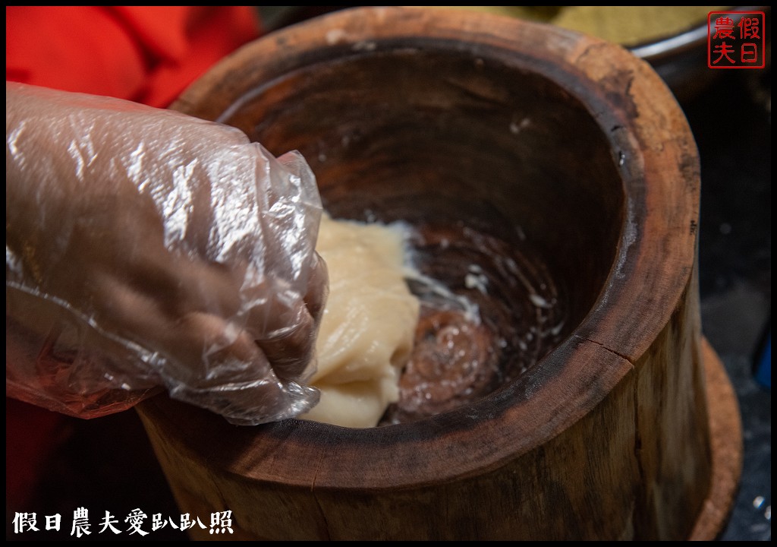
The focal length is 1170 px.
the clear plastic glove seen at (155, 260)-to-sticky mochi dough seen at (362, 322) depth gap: 4.9 inches
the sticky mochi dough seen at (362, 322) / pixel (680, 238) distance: 6.4 inches
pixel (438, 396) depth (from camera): 24.1 inches
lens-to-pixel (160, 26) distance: 29.0 inches
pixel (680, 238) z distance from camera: 19.9 inches
